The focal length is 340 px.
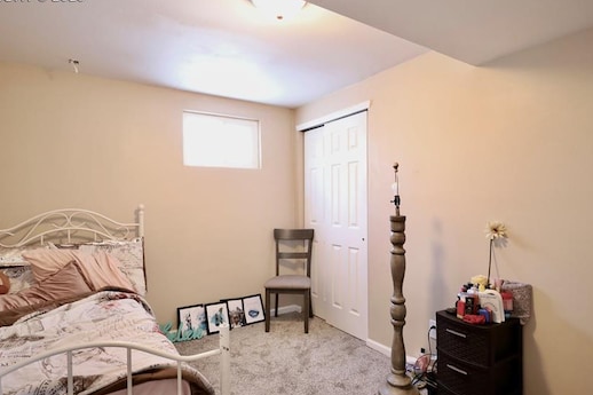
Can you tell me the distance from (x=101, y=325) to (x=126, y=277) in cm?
99

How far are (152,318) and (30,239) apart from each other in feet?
5.01

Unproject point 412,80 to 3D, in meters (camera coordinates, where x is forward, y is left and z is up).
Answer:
(2.63, -0.91, 0.91)

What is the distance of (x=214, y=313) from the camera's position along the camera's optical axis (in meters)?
3.49

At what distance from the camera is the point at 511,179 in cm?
202

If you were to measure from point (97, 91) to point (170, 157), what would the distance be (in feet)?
2.63

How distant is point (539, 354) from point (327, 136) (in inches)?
101

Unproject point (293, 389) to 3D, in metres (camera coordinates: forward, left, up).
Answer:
(2.31, 0.02, -1.32)

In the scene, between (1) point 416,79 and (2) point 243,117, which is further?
(2) point 243,117

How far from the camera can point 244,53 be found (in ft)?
8.36

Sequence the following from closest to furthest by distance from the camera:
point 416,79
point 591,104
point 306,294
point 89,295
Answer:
point 591,104 < point 89,295 < point 416,79 < point 306,294

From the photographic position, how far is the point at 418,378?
2.38m

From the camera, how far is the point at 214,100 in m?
3.64

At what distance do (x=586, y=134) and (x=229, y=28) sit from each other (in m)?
2.11

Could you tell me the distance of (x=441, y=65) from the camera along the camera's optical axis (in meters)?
2.41

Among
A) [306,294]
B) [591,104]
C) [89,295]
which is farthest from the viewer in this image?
[306,294]

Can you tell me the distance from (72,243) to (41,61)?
145 centimetres

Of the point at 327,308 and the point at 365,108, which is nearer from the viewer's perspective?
the point at 365,108

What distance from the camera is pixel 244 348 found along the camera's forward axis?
9.85 feet

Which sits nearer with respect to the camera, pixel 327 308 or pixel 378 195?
pixel 378 195

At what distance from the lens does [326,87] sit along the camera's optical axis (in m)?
3.31

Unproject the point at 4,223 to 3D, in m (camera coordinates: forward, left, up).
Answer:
(2.77, 2.29, -0.21)

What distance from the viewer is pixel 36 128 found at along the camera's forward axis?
9.48ft
